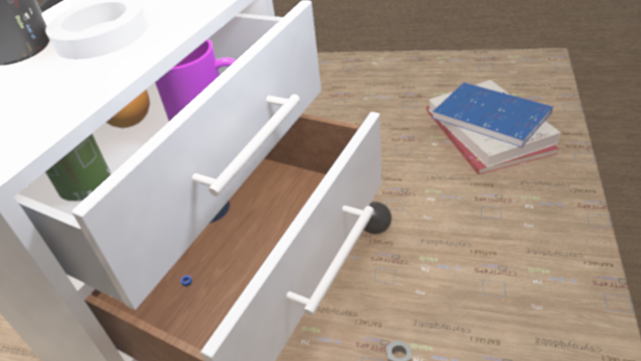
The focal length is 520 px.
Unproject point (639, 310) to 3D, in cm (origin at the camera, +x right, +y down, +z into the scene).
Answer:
(83.6, 34.4, 147.1)

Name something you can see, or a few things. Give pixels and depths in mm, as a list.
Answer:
- book [492, 113]: 1039 mm
- ball [378, 218]: 873 mm
- nut [402, 349]: 737 mm

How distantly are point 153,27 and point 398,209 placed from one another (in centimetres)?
54.8

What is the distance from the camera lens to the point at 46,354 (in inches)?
28.24

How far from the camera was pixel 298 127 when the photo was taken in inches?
29.62

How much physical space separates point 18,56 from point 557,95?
3.393 feet

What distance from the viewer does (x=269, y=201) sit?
0.76 m

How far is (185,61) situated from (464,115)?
60.9cm

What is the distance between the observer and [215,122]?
503 millimetres

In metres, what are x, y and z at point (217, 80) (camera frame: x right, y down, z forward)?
(-0.102, -0.099, 0.505)

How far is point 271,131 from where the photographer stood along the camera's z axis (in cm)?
53.7

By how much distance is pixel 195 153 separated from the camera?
48.6 centimetres

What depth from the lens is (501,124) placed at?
1013 millimetres

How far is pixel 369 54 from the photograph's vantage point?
4.515 feet
